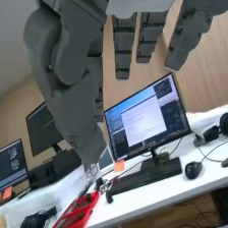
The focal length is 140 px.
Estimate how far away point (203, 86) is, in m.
2.20
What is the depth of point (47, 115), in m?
1.31
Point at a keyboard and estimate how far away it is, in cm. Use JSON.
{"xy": [145, 178], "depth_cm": 76.7}
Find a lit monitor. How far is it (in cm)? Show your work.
Location: (139, 122)
Edges: (109, 133), (180, 103)
Span in pixels = sqrt((180 - 109)**2 + (133 - 103)**2) = 77 px
Physical span ~ 52.7 cm
Distance = focal length * physical span / span in pixels = 140 * 52.7 / 77 = 95.8 cm
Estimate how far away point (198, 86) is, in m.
2.22
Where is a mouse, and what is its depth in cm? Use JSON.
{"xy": [193, 170], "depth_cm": 59.3}
